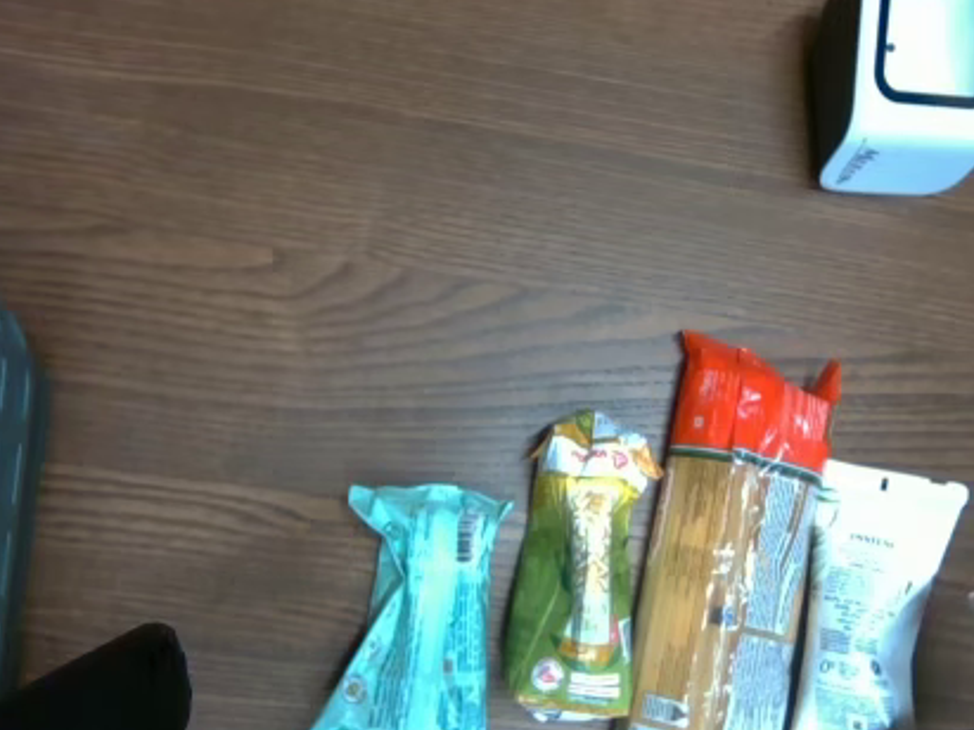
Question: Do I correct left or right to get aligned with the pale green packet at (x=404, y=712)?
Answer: Looks like left.

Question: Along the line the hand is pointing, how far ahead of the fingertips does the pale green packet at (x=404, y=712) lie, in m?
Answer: Approximately 0.17 metres.

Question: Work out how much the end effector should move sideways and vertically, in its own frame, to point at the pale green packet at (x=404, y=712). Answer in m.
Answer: Move the gripper 0.08 metres to the left and 0.20 metres down.

